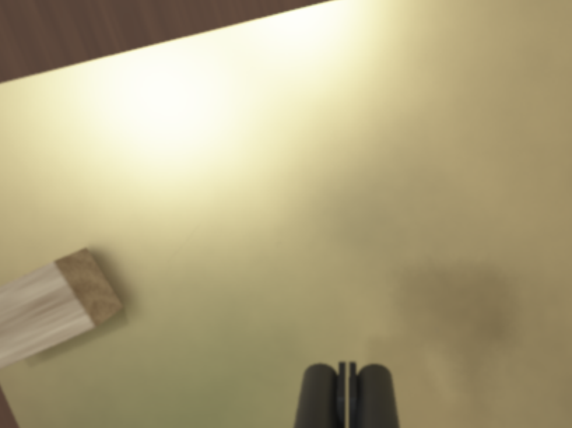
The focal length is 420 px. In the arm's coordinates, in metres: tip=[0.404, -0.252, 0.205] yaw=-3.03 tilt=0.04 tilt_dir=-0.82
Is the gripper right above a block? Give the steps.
Block: at (35, 311)
Where the gripper would land: (354, 269)
Gap right in the image ≈ -0.163 m
Gap up in the image ≈ -0.016 m
Image right, in the arm's axes = (cos(yaw), sin(yaw)) = (cos(-3.03), sin(-3.03)) = (-0.994, -0.111)
Image up, in the arm's axes = (-sin(yaw), cos(yaw)) = (0.111, -0.994)
Move = gap right * image right + gap up * image up = -0.163 * (-0.994, -0.111) + (-0.016) * (0.111, -0.994) = (0.160, 0.034) m
Goal = tip + move = (0.404, -0.252) + (0.160, 0.034) = (0.564, -0.218) m
Distance to move = sqrt(0.160^2 + 0.034^2) = 0.164 m
Lined up (within 0.02 m)? 0.164 >= 0.02, so no
